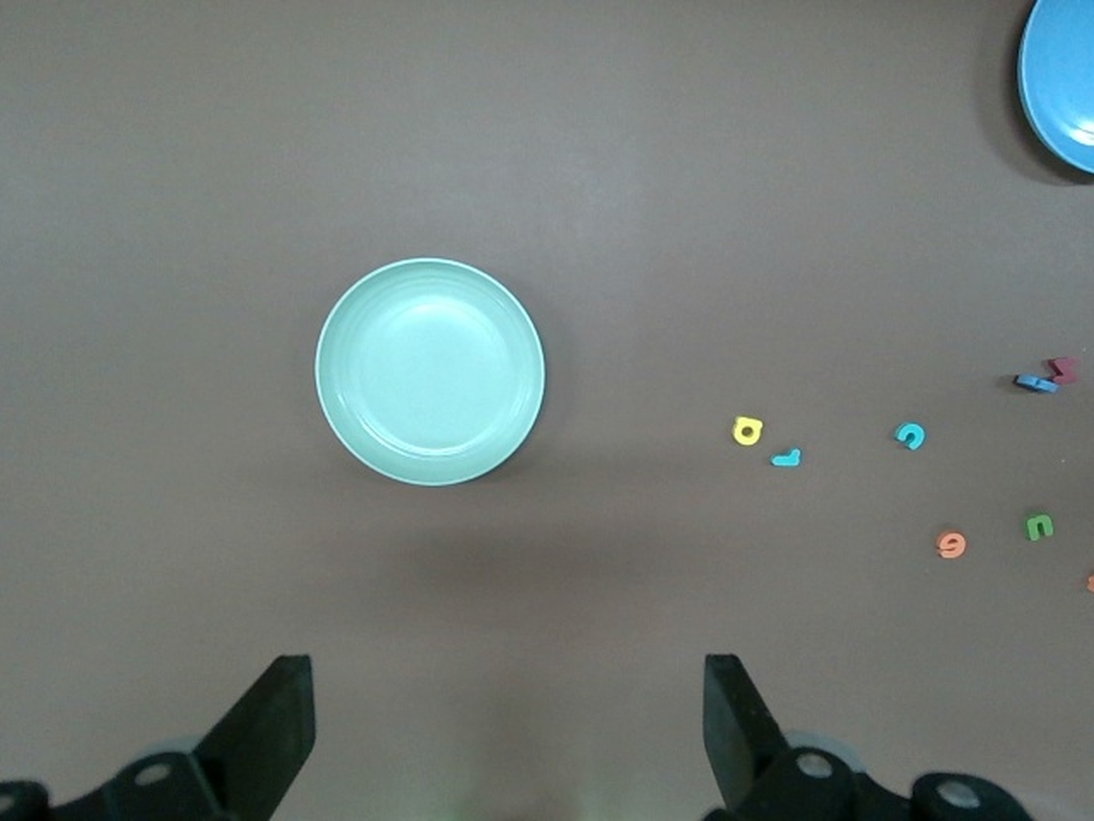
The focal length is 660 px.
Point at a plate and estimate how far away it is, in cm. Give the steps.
Position in the image: (431, 368)
Edges: (317, 372), (544, 372)
Apparent size = 544 - 317 = 227 px
True size: about 19.7 cm
Depth = focal length * true size / apparent size = 660 * 19.7 / 227 = 57.3 cm
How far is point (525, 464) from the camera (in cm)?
61.5
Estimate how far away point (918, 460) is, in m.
0.630
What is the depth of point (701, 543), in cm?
63.5
